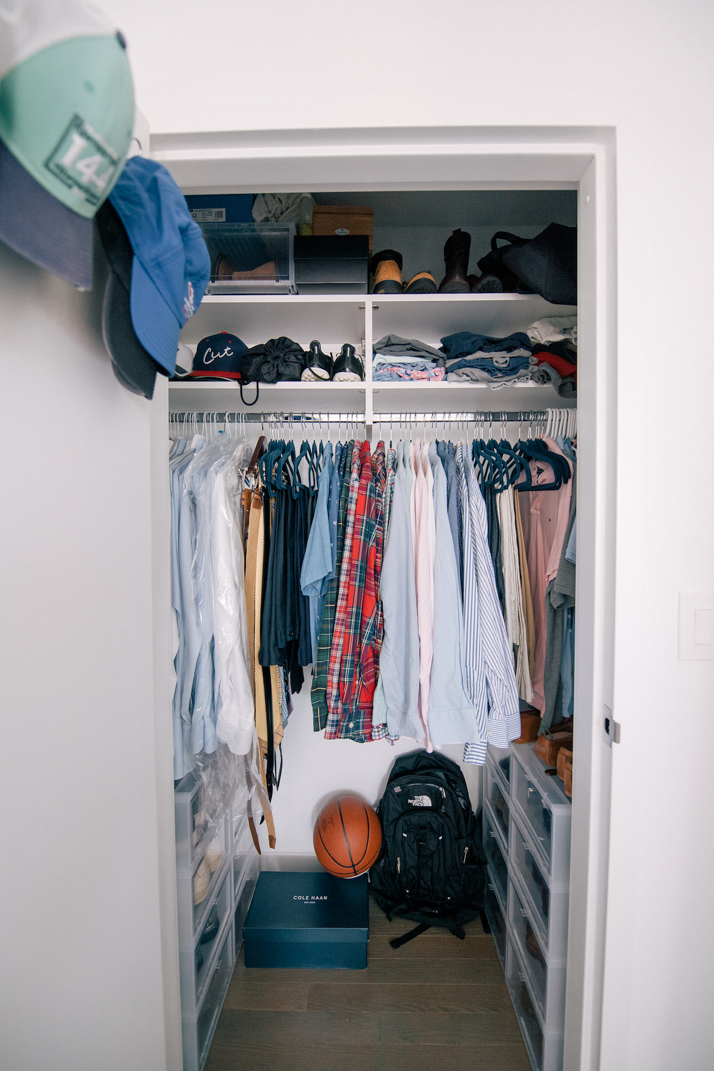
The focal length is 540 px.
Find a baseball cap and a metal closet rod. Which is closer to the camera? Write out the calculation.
Baseball cap: pixel (160, 255), depth: about 68.5 cm
Metal closet rod: pixel (359, 416), depth: about 147.7 cm
Compare the depths: 68.5 < 147.7
Answer: baseball cap
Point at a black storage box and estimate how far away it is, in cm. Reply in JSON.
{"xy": [307, 921], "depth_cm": 148.7}
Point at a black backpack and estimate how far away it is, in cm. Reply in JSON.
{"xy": [429, 847], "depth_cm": 161.6}
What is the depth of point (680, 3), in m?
0.874
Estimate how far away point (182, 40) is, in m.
0.878
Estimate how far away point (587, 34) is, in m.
0.873
